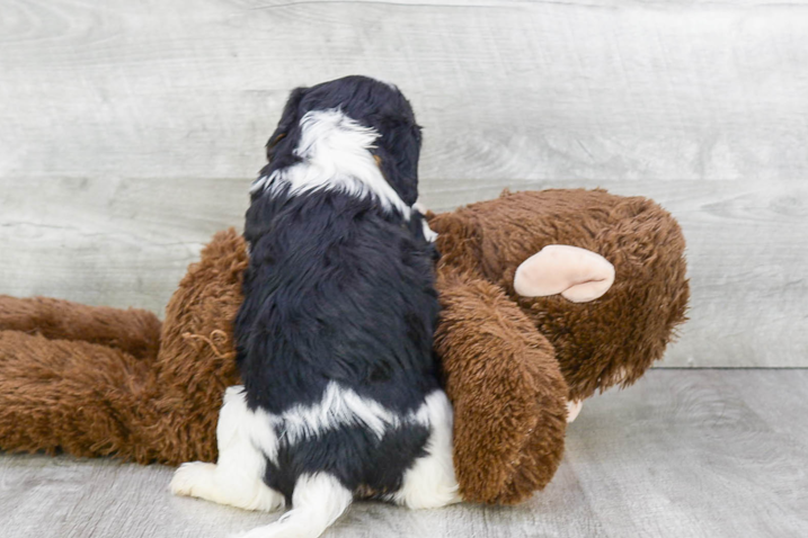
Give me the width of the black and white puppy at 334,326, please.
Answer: 11.0 centimeters
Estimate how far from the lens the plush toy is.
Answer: 92.3 centimeters
